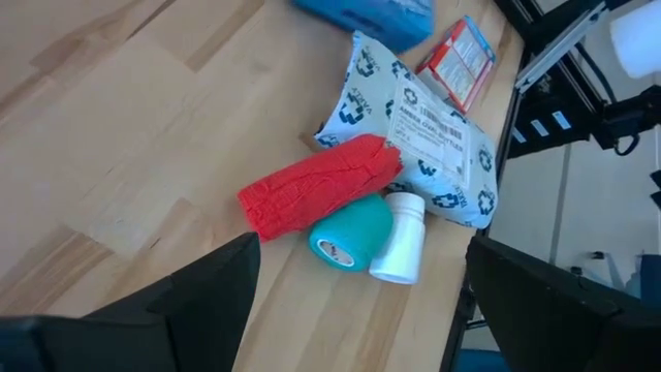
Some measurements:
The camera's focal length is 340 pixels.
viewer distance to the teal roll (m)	0.237
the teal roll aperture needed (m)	0.043
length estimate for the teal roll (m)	0.063
